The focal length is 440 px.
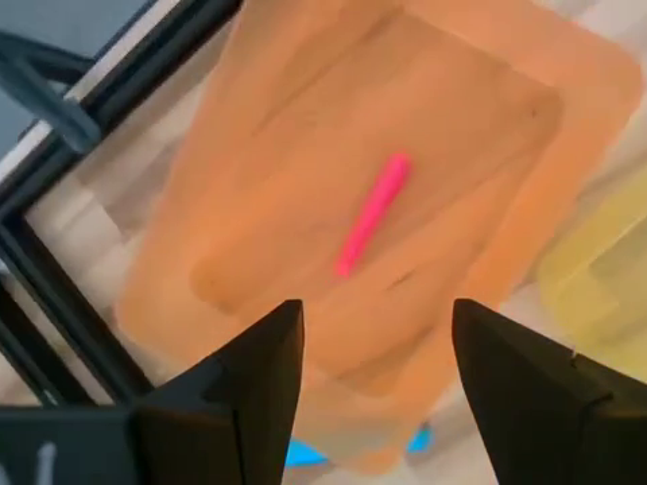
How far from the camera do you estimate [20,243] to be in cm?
33.0

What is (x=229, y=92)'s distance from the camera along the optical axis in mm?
286

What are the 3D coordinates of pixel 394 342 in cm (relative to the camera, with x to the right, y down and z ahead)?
(4.9, 6.9, 29.7)

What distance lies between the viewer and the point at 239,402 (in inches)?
2.40

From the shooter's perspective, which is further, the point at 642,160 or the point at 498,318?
the point at 642,160

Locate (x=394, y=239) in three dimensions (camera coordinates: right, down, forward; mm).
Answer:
(47, -2, 286)

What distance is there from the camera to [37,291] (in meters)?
0.333

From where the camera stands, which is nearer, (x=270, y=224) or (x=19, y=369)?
(x=270, y=224)

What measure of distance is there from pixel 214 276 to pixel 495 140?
0.210 m

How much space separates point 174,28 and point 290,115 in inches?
3.45

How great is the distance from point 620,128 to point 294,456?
0.986 feet

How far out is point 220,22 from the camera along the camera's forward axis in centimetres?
28.1

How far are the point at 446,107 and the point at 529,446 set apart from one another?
232 millimetres

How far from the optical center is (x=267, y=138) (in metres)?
0.292

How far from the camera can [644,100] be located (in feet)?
0.799

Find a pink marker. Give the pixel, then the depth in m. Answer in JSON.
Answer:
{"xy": [371, 213], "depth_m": 0.277}

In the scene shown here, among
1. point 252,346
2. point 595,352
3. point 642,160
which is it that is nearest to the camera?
point 252,346

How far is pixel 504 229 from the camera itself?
271mm
